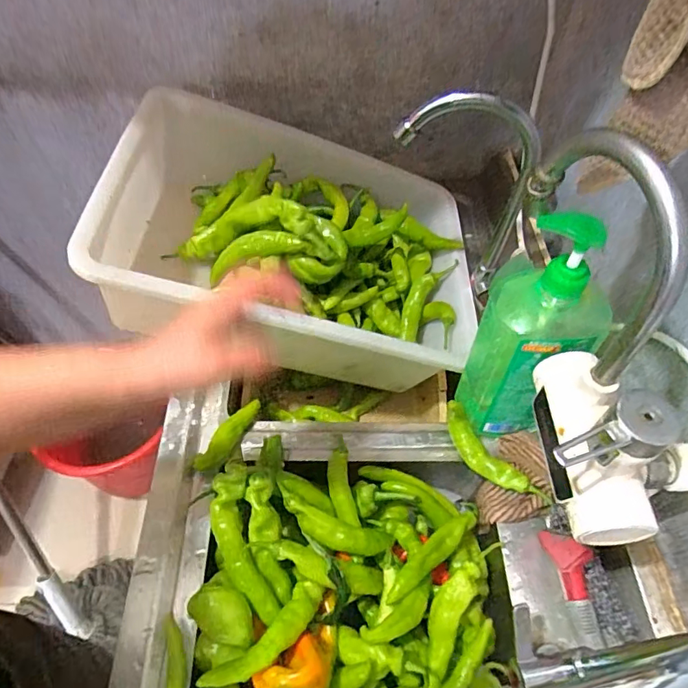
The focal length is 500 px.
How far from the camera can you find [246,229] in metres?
0.649

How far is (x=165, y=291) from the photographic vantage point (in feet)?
1.706

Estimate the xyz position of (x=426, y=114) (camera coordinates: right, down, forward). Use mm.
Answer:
(84, -232, 508)

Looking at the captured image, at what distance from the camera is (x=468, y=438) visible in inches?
22.50

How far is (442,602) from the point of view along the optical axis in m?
0.500

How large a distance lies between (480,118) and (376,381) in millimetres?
433

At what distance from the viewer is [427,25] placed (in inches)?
25.71

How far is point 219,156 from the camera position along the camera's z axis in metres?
0.799

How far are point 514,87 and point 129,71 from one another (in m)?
0.634

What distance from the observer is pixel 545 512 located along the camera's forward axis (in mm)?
544

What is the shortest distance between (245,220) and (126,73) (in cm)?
44.8

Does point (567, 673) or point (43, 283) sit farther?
point (43, 283)

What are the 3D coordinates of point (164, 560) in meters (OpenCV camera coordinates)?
(-0.181, 0.219, 0.506)

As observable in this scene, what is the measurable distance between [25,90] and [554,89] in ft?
2.756

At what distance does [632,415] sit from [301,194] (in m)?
0.564

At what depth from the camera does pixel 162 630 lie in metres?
0.463

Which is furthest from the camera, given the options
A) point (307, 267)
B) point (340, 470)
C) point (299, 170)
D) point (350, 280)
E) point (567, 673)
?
point (299, 170)

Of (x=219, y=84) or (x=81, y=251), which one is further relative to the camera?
(x=219, y=84)

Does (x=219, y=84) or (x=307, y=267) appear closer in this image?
(x=307, y=267)

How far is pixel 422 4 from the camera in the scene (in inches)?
24.93

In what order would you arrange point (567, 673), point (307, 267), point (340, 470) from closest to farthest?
point (567, 673), point (340, 470), point (307, 267)

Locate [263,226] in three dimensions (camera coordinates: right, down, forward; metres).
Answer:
(-0.102, -0.149, 0.635)

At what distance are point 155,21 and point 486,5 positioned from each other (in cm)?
48.3
